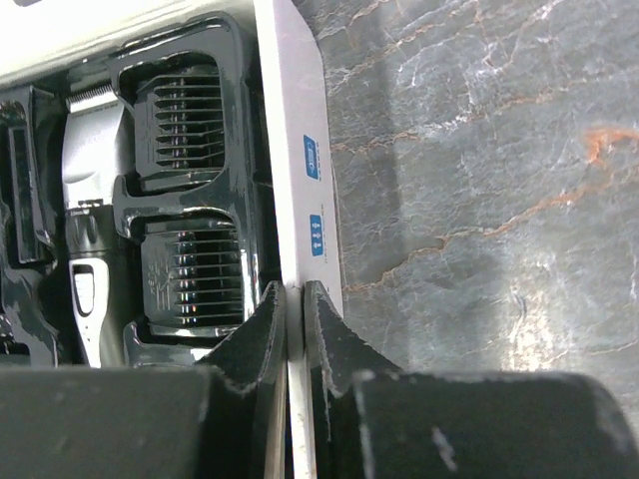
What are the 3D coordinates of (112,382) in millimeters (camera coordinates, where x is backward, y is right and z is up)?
(-32, -16, -11)

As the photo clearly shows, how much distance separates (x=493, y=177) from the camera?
0.573 feet

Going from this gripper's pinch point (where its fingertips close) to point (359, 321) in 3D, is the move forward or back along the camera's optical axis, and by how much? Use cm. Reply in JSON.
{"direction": "forward", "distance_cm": 4.5}

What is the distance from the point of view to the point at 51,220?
19.1cm

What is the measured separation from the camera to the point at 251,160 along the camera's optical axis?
158 millimetres

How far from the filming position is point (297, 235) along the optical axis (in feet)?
0.457

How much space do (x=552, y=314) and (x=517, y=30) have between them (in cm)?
11.1

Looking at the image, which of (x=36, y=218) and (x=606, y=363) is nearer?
(x=606, y=363)

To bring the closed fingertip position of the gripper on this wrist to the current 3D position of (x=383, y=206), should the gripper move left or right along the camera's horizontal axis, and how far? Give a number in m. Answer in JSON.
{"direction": "right", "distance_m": 0.035}

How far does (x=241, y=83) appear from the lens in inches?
6.27

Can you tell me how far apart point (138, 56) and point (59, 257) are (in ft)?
0.316

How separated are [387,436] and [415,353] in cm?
16.4

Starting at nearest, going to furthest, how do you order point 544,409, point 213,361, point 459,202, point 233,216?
point 544,409
point 213,361
point 233,216
point 459,202

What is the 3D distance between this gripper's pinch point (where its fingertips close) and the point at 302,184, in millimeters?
37

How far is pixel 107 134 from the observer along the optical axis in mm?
188

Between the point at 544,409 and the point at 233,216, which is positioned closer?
the point at 544,409

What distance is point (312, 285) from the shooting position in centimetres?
13.3

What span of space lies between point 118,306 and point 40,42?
0.421ft

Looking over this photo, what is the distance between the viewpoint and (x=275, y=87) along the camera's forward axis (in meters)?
0.142

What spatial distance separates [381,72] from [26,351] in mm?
208

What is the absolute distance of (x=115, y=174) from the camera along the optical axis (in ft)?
0.601

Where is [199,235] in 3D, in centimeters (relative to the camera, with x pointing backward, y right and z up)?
(-16.7, -4.7, 0.2)

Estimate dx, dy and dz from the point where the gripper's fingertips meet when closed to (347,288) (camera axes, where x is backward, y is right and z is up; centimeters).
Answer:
(-4.7, 2.0, -0.5)

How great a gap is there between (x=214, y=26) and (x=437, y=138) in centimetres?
10.0

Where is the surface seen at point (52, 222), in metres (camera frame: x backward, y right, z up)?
(-0.191, -0.122, 0.008)

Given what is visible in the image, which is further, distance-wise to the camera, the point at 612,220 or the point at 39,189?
the point at 39,189

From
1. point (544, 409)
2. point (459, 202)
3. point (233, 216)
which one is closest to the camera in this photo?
point (544, 409)
